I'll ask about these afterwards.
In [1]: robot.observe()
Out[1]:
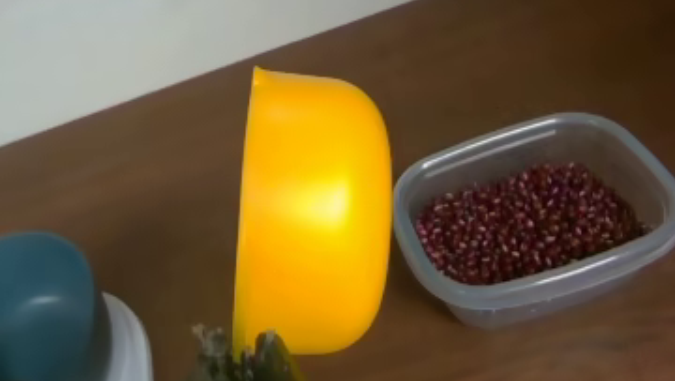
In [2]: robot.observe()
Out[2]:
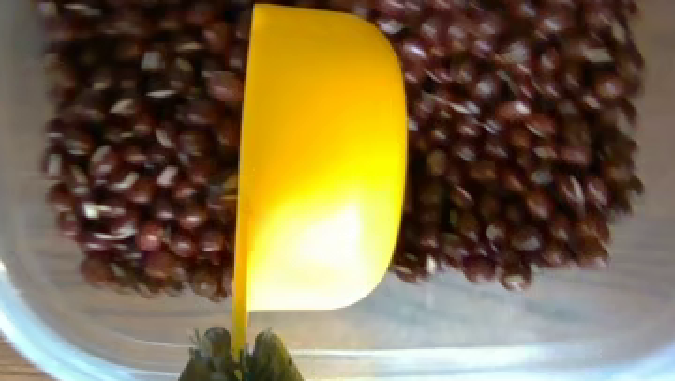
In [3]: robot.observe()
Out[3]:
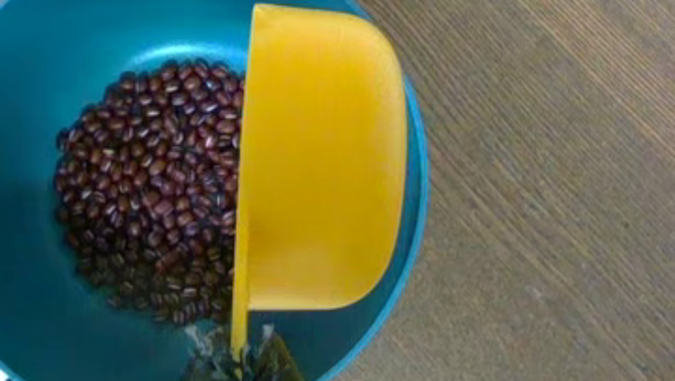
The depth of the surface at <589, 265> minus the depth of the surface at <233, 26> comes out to 3.1 in.
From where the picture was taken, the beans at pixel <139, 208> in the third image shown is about 9.8 in away.
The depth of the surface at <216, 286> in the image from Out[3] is 9.9 in.
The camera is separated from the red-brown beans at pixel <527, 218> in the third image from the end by 16.8 in.
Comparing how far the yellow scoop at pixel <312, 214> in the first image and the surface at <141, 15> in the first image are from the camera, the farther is the surface at <141, 15> in the first image.
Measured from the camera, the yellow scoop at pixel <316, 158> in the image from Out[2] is 4.2 in away.
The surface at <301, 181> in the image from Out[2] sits 4.1 in from the camera.
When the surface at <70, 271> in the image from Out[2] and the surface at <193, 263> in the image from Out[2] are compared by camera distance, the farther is the surface at <70, 271> in the image from Out[2].
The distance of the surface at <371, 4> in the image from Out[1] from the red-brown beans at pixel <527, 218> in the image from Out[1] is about 13.6 in.
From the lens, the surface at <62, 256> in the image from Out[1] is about 16.3 in away.
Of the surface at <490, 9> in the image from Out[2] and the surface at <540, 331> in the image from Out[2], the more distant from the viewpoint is the surface at <540, 331> in the image from Out[2].
